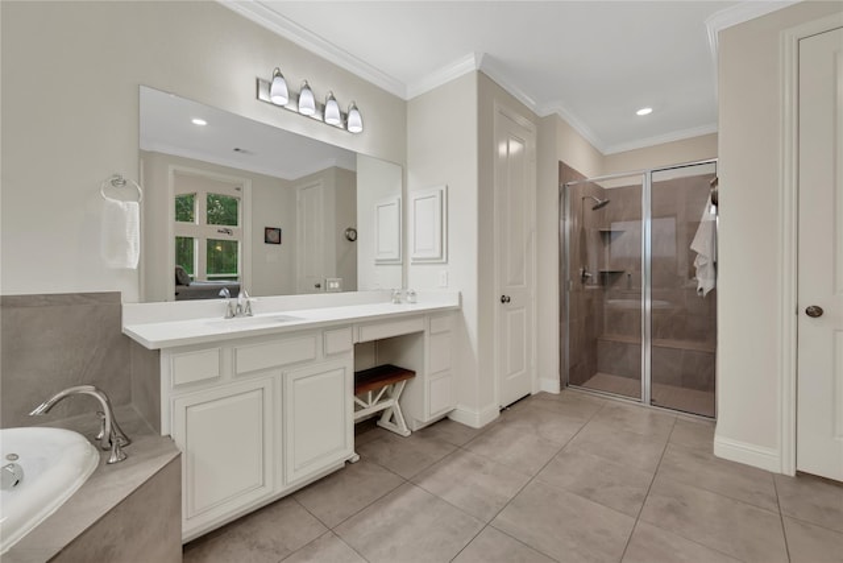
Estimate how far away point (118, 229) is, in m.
1.56
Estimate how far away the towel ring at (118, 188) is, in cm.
159.7
